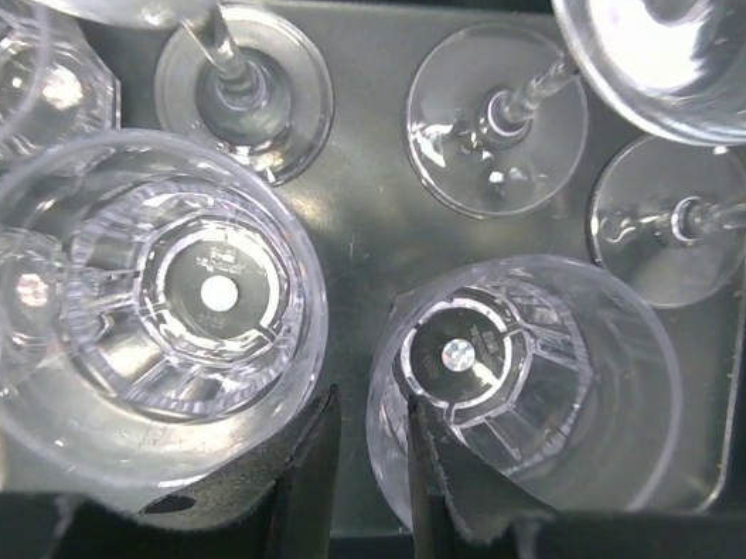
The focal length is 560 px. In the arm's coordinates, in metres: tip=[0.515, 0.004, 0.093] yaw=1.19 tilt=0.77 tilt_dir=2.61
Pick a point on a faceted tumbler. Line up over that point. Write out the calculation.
Faceted tumbler: pixel (527, 378)
Going straight down, the gripper lands at: (354, 359)
Offset right in the picture ~ 0.070 m
Offset up in the picture ~ -0.008 m
Picture right, in the arm's axes = (cos(yaw), sin(yaw)) = (cos(1.19), sin(1.19)) = (0.372, 0.928)
Picture up, in the arm's axes = (-sin(yaw), cos(yaw)) = (-0.928, 0.372)
Move = offset right * picture right + offset up * picture up = 0.070 * (0.372, 0.928) + (-0.008) * (-0.928, 0.372) = (0.033, 0.062) m
Goal = tip + move = (0.515, 0.004) + (0.033, 0.062) = (0.548, 0.066) m
Distance to move = sqrt(0.033**2 + 0.062**2) = 0.070 m
Lined up to begin with (within 0.02 m)? 0.070 >= 0.02, so no
